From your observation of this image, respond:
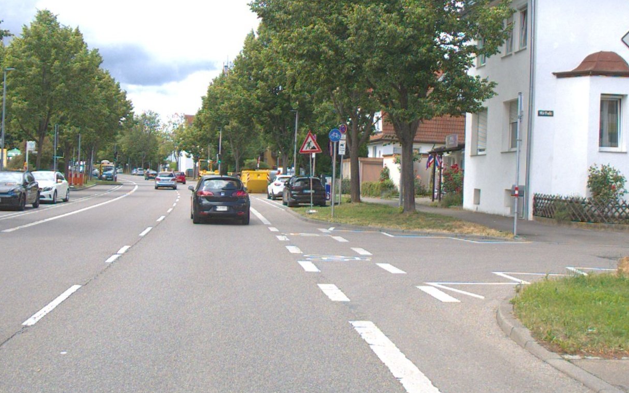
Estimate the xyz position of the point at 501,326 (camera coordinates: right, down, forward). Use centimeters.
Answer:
(192, 127, 876)

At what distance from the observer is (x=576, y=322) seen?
842 centimetres

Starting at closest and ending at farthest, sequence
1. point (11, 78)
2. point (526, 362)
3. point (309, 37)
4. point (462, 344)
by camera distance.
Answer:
point (526, 362) < point (462, 344) < point (309, 37) < point (11, 78)

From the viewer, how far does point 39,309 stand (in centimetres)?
912

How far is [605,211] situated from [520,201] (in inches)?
192

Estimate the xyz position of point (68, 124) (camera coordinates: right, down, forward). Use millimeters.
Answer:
(-18026, -5057, 59903)

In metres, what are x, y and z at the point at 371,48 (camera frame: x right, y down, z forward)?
(1.68, -4.18, 24.63)

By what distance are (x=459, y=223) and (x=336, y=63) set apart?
19.7ft

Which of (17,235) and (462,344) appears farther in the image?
(17,235)

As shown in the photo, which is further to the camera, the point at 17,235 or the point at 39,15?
the point at 39,15

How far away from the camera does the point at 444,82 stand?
25845 mm

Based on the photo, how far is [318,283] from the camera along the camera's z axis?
11.9 m

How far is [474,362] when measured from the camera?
7.05 meters

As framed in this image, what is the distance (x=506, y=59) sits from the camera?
29.8 meters

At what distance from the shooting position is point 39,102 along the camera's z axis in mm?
46283

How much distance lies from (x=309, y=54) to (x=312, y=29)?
76 cm

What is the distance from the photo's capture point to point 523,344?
7938 mm

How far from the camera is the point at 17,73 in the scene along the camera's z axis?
148 ft

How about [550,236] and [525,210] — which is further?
[525,210]

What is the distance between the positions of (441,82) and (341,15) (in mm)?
3773

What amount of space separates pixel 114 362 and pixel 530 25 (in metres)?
23.7

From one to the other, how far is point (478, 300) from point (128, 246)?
28.0ft

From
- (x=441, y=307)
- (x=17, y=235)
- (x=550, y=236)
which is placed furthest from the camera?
(x=550, y=236)
